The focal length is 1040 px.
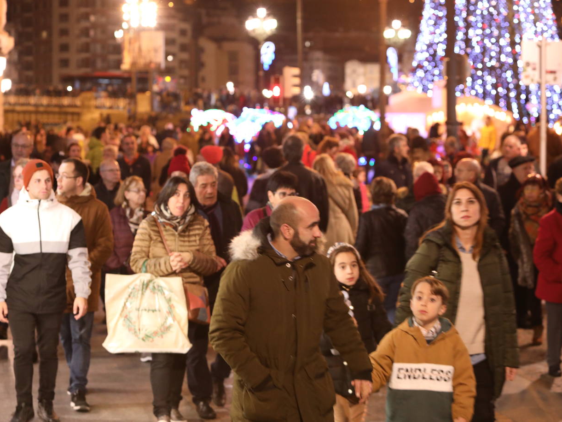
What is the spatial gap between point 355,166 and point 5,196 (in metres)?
4.05

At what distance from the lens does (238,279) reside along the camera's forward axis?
4.63 m

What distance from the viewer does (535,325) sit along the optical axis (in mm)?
10543

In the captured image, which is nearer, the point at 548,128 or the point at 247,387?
the point at 247,387

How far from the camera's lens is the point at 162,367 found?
7152 mm

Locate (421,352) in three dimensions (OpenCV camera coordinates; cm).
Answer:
(74, 75, 551)

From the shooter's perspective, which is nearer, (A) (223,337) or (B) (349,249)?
(A) (223,337)

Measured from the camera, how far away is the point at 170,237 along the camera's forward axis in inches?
283

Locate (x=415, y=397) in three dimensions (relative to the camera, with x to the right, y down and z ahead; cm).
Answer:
(71, 99, 552)

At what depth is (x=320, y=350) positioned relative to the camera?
199 inches

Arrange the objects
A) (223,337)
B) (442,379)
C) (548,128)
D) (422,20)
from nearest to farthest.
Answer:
(223,337), (442,379), (548,128), (422,20)

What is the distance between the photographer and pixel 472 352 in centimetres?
605

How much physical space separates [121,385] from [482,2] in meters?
33.3

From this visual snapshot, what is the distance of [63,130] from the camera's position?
29671 mm

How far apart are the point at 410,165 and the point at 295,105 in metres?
43.3

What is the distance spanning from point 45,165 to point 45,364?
1.39 meters

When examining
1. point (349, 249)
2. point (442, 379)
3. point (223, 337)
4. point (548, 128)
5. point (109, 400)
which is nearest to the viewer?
point (223, 337)

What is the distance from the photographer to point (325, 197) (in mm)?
9935

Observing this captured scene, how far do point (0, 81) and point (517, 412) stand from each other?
29797 mm

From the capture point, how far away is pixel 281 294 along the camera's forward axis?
4641mm

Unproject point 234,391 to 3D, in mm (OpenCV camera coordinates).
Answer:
(-215, 836, 4811)

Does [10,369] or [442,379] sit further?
[10,369]

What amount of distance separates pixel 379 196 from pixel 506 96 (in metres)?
34.7
